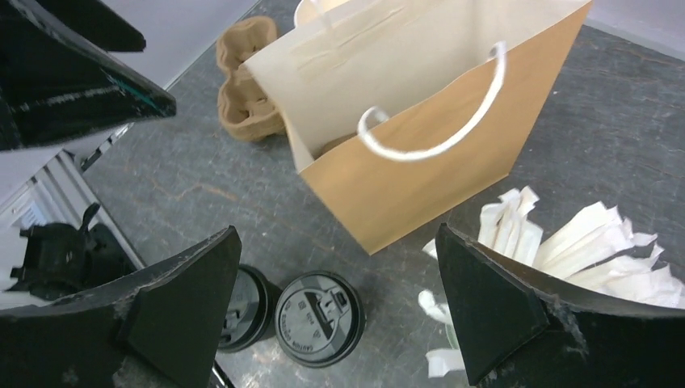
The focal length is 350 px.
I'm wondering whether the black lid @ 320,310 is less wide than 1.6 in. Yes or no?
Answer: no
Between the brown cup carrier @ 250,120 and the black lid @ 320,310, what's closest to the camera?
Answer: It's the black lid.
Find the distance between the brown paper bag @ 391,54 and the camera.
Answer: Maybe 31.6 cm.
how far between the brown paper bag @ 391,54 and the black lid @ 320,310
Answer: That's roughly 24.8 cm.
